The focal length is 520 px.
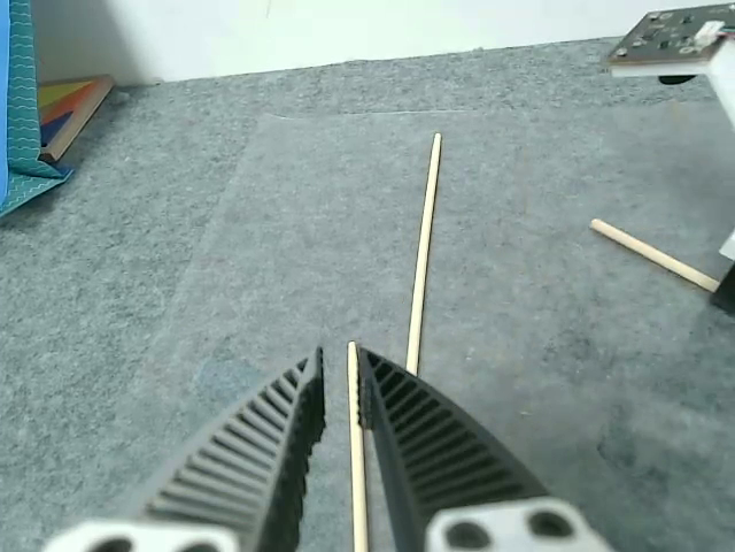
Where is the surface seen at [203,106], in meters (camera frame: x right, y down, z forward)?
(-0.138, -0.146, 0.446)

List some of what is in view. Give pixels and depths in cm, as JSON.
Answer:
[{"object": "long chopstick", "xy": [424, 254], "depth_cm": 30.4}]

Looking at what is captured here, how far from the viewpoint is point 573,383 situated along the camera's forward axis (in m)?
0.24

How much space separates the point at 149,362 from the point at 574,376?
0.22 m

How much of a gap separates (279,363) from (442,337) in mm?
86

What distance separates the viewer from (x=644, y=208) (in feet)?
0.99

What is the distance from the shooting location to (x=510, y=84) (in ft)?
1.31

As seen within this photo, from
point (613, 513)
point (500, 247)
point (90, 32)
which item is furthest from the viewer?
point (90, 32)

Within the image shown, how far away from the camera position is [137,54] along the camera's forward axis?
46.9 cm

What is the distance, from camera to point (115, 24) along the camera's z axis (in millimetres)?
451

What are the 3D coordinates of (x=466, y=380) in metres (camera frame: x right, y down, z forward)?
(0.049, 0.050, 0.251)

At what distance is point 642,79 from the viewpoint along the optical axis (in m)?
0.38

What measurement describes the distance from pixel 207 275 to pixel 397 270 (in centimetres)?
11.8

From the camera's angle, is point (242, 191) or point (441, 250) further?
point (242, 191)

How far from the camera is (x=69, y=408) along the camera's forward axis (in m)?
0.27

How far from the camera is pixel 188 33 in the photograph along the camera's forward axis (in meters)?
0.45

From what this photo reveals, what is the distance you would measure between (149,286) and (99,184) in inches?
5.07

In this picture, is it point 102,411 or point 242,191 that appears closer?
point 102,411
